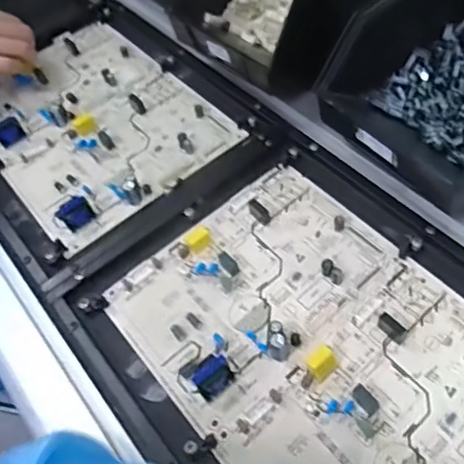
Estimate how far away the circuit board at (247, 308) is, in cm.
43.1
